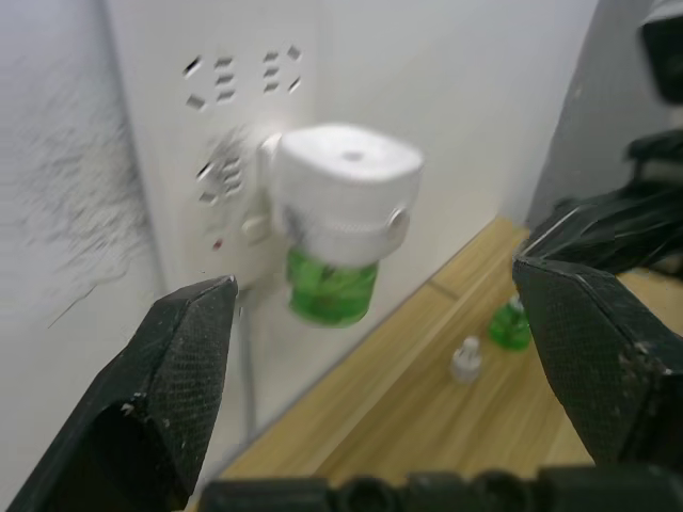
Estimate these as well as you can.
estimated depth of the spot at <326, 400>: 15.3 inches
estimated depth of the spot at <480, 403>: 15.5 inches
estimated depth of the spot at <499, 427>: 14.8 inches
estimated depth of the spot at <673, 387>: 2.3 inches
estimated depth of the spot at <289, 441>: 13.9 inches
